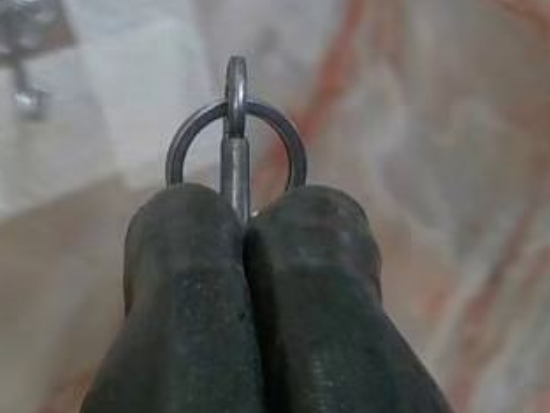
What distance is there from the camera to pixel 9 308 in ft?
0.54

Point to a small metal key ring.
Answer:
(234, 136)

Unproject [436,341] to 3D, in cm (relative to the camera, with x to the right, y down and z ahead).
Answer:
(6.7, 5.7, 31.1)

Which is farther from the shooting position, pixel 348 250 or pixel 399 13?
pixel 399 13

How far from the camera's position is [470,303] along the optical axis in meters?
0.32

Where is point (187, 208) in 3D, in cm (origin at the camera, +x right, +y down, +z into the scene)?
(-1.2, 0.0, 9.4)

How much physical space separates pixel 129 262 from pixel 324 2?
0.14 metres

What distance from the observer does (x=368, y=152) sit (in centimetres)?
24.3

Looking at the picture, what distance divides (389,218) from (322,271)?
18.6 centimetres

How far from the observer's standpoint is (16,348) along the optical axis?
0.17m

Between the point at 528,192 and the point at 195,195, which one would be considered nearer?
the point at 195,195

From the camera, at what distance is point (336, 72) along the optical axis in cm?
22.1

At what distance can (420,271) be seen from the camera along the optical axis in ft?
0.94

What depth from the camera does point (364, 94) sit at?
9.17 inches

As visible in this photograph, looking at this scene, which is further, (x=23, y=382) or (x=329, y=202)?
(x=23, y=382)

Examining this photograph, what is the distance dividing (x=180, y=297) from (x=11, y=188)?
99 millimetres

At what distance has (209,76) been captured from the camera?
18.7 cm

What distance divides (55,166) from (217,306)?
0.341 ft
